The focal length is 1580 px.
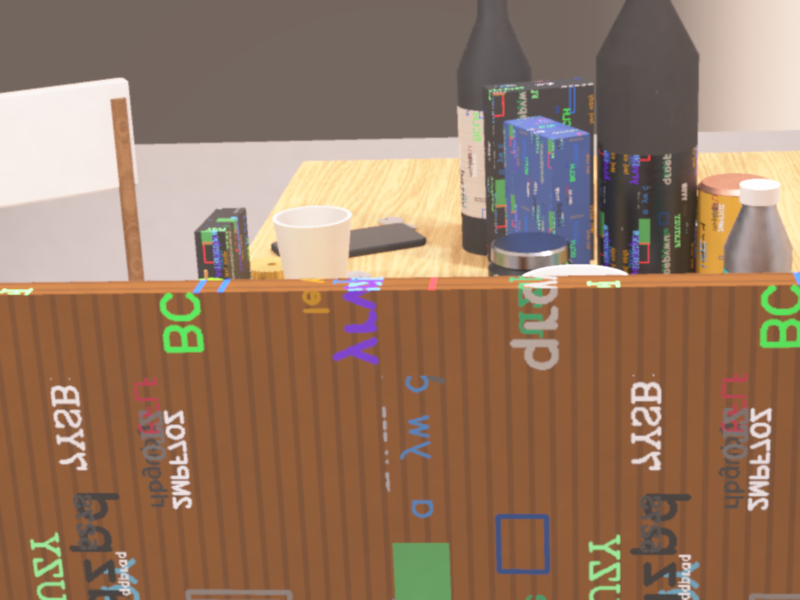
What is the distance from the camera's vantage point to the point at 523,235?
130.6 cm

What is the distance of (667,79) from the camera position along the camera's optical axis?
4.350 ft

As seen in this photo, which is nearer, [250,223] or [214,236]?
[214,236]

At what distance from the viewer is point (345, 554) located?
84.0cm

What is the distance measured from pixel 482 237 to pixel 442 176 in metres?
0.33

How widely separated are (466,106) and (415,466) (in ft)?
2.66

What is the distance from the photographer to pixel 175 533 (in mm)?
845

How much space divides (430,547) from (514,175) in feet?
2.10

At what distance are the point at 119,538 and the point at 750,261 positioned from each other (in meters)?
0.57

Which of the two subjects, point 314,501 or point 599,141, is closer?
point 314,501

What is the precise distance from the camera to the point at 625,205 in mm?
1367

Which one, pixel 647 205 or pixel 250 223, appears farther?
pixel 250 223

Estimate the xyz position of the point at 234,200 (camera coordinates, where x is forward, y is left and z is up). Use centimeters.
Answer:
(518.5, 54.2, 32.6)

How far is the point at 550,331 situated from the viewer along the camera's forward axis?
0.79 m

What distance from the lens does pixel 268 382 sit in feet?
2.66

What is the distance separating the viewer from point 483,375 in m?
0.80

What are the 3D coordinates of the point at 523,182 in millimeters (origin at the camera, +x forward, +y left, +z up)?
(1405, -110, 104)
